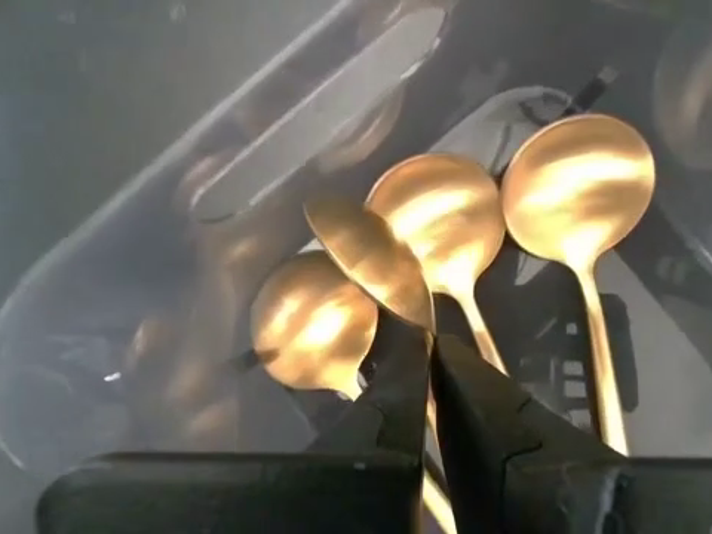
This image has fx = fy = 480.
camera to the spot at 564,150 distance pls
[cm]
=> 12.1 cm
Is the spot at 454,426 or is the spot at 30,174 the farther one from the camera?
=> the spot at 30,174
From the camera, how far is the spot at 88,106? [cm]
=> 15.2 cm
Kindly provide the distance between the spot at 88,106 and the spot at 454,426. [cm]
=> 14.4 cm
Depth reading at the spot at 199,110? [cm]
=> 14.7 cm
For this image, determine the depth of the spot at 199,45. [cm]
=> 14.7 cm
